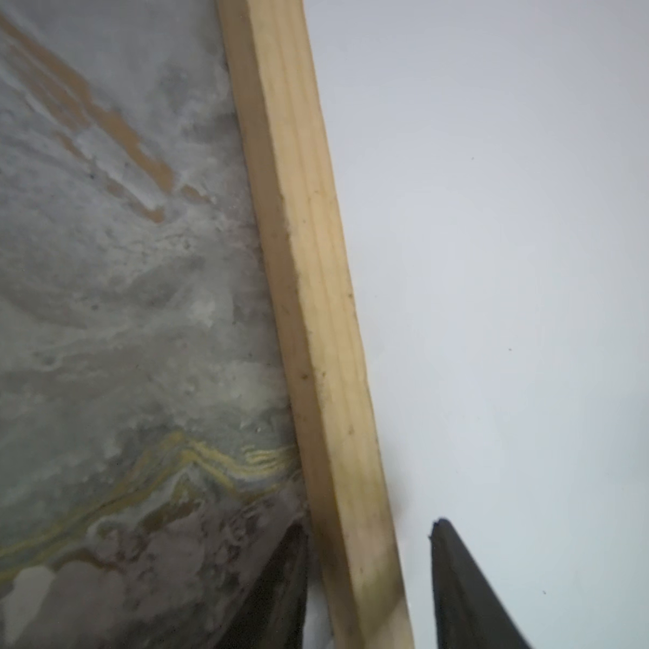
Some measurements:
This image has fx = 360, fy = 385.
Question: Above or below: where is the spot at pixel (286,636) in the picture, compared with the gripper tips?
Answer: below

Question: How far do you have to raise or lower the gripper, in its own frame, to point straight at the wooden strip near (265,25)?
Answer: up: 11.0 cm

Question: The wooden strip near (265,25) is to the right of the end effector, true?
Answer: no

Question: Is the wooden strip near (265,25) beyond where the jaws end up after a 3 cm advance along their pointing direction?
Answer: yes

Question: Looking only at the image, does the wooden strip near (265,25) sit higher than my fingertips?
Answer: yes

